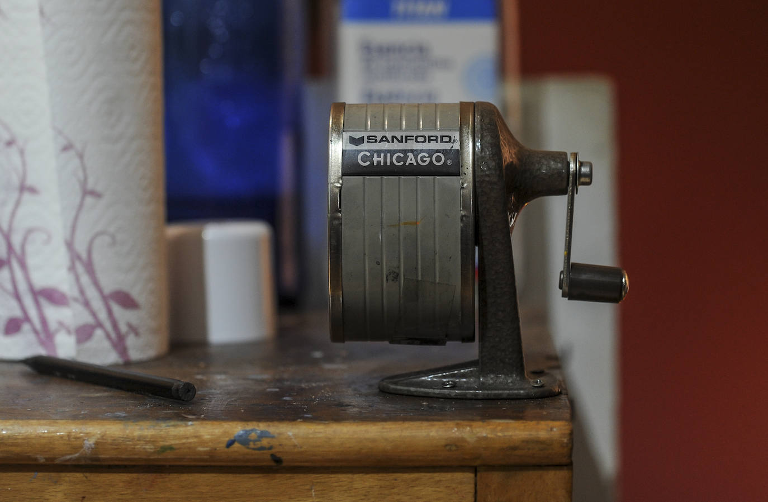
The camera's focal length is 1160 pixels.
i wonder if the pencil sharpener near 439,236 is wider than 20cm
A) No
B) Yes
A
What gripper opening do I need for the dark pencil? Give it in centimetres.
0.7cm
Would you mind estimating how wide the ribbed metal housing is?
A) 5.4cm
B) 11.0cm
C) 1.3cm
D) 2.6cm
A
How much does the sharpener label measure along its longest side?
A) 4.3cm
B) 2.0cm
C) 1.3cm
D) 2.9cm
A
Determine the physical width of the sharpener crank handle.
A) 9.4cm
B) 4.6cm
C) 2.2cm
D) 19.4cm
C
